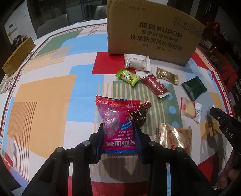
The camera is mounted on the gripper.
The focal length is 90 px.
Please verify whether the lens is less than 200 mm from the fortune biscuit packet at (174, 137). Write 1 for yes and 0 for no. 1
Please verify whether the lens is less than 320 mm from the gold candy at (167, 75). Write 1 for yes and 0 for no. 1
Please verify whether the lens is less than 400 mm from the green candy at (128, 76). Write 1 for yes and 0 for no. 1
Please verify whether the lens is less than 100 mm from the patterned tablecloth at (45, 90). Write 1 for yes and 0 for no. 0
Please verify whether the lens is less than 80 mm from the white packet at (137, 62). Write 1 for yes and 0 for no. 0
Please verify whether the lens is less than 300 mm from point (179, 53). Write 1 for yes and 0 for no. 1
